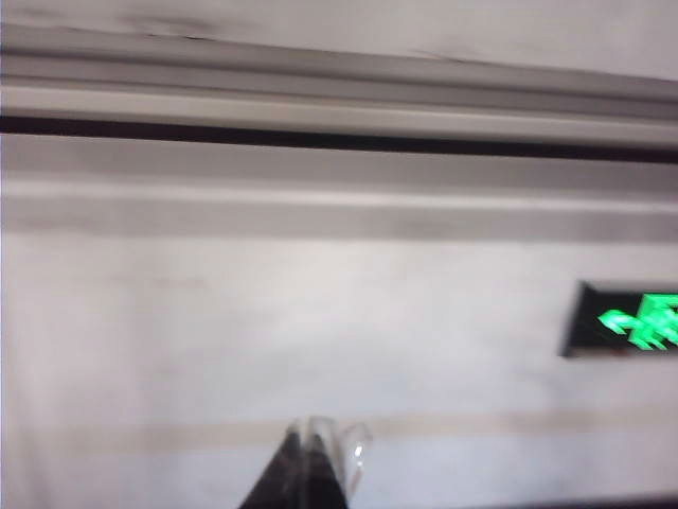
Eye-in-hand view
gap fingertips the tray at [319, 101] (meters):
0.297
